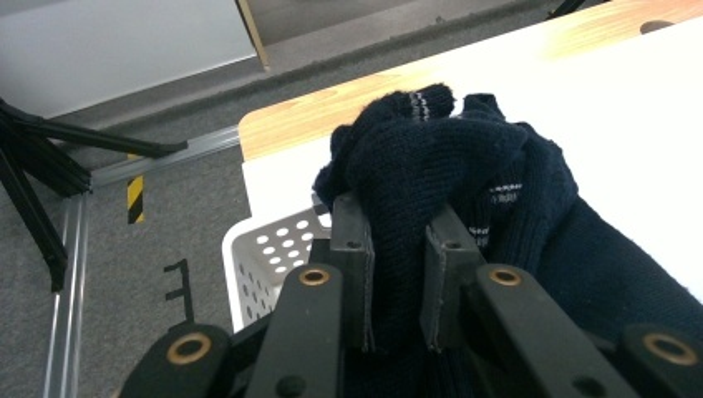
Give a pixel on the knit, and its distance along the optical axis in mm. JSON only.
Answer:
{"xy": [395, 282], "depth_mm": 89}

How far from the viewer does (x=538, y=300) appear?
0.063 meters

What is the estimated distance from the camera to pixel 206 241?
105.2cm

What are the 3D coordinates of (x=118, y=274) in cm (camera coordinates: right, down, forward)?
(-66.7, 22.0, 102.7)

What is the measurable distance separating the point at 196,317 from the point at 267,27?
1.220 metres

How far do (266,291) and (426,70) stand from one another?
1.114ft

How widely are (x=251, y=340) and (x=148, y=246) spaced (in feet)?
3.811

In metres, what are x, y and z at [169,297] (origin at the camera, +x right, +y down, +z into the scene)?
(-0.490, 0.271, 0.971)

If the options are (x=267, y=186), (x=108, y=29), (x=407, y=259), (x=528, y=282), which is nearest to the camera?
(x=528, y=282)

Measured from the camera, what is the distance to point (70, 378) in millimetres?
889

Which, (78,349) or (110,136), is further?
(110,136)

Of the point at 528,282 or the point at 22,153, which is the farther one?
the point at 22,153

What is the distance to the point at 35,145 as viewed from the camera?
3.339 feet

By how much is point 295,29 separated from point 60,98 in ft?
2.957

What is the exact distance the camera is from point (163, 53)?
1.227 metres

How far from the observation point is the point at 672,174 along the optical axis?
0.322m

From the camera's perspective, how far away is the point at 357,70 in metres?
1.399

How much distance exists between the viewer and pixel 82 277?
1.033 m
